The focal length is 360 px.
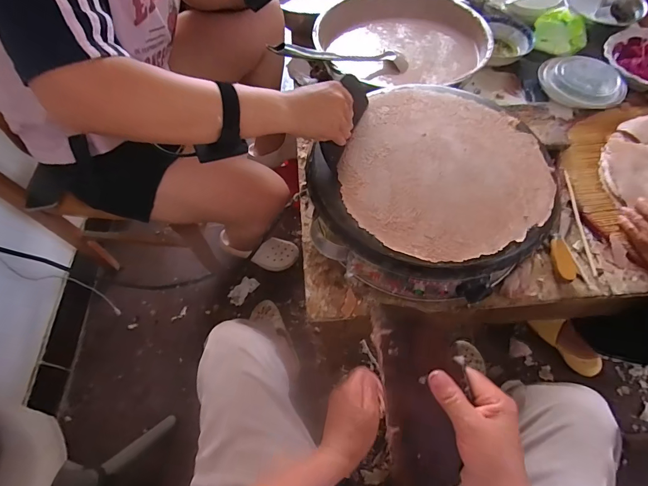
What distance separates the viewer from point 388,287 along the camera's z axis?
570 millimetres

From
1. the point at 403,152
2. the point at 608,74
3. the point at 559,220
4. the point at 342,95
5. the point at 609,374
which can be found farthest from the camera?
the point at 609,374

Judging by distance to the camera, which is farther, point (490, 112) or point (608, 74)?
point (608, 74)

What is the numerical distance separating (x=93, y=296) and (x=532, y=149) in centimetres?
122.0

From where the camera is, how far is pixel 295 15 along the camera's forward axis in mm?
980

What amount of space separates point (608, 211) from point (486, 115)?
0.299 metres

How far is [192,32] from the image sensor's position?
0.723 m

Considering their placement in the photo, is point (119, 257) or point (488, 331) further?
point (119, 257)

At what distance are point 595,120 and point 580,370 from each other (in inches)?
24.52

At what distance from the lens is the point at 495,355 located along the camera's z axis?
0.965 meters

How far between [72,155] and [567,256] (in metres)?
0.882

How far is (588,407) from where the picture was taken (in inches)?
18.76

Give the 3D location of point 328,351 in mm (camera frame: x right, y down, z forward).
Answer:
(12, 293, 965)

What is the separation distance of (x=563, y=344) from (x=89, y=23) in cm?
114.7

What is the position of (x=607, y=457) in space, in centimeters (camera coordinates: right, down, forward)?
(35.1, 26.5, 44.4)

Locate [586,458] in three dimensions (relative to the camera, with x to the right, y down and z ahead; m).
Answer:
(0.321, 0.264, 0.438)

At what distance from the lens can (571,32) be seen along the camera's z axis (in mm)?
852

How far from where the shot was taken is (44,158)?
2.249 ft

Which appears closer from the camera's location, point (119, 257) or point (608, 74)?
point (608, 74)

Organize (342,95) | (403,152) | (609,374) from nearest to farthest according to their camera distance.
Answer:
(342,95) < (403,152) < (609,374)

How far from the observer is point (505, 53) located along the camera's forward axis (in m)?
0.912

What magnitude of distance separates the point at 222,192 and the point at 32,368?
69.1 cm

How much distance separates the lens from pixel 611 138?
731mm
